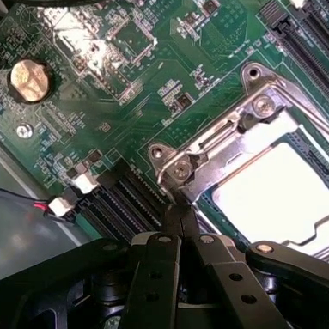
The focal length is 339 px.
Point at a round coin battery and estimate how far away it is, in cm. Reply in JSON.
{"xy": [29, 81], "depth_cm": 16.2}
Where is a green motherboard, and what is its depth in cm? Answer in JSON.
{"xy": [136, 63], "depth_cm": 15.4}
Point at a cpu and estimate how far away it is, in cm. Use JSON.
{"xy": [280, 193], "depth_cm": 14.7}
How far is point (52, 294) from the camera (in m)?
0.086
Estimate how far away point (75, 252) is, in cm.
10.1
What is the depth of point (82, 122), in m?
0.168
